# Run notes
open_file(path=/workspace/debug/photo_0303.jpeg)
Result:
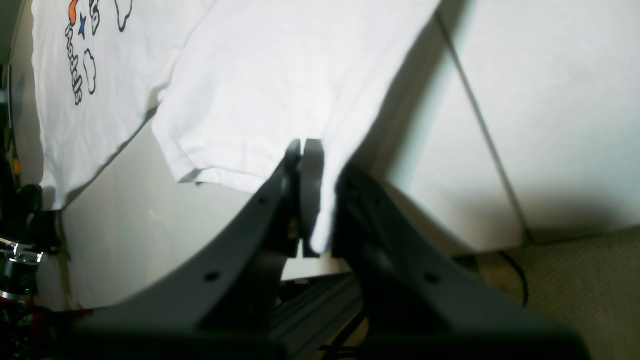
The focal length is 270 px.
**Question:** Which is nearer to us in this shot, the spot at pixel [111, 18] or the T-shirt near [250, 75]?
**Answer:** the T-shirt near [250, 75]

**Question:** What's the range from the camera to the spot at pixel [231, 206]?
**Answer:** 172 mm

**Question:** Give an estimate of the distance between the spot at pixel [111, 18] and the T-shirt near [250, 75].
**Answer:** 205 mm

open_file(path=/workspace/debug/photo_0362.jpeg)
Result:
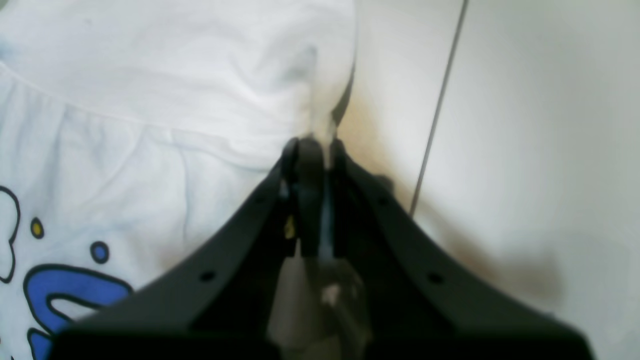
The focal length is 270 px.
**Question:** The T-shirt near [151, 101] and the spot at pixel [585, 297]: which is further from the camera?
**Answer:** the T-shirt near [151, 101]

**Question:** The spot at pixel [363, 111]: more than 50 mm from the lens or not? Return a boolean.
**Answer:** true

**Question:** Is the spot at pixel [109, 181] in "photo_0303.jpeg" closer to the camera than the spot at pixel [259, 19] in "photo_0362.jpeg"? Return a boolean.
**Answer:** false

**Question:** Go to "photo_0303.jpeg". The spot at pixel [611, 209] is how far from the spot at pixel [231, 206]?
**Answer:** 168 mm

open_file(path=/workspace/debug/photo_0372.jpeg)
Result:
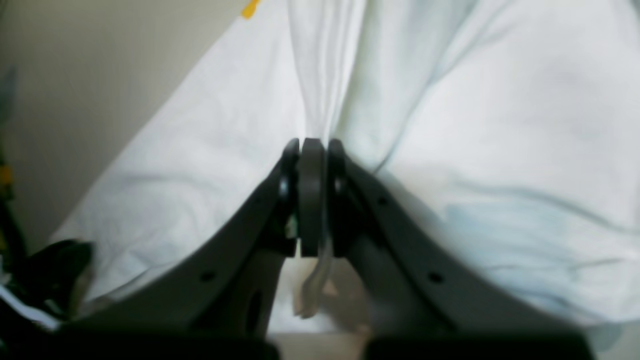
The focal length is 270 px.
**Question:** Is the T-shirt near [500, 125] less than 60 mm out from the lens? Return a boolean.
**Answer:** false

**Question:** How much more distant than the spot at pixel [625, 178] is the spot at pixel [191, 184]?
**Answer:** 137 mm

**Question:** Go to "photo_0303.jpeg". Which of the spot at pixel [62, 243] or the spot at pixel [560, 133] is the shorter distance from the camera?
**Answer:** the spot at pixel [560, 133]

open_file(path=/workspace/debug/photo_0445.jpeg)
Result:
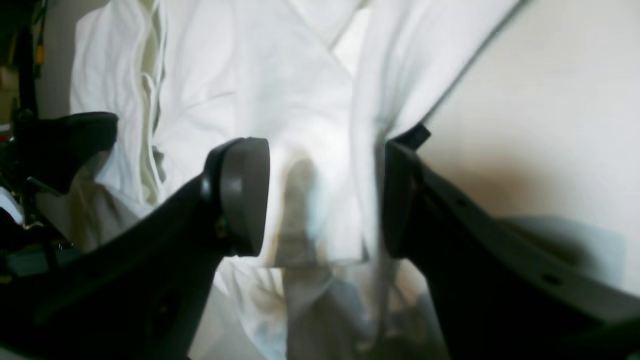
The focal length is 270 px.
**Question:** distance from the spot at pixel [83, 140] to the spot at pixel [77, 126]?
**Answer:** 15 mm

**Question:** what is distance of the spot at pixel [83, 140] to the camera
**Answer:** 289 mm

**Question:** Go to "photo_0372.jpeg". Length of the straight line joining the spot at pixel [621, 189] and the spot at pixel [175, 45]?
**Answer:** 294 mm

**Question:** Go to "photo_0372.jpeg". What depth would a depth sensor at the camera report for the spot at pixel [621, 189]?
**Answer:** 106 mm

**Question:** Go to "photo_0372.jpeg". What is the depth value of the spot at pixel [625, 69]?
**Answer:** 101 mm

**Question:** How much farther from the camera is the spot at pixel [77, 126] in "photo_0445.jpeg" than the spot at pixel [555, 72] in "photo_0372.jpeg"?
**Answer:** 170 mm

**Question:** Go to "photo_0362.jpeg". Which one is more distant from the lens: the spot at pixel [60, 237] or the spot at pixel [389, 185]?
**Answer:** the spot at pixel [60, 237]

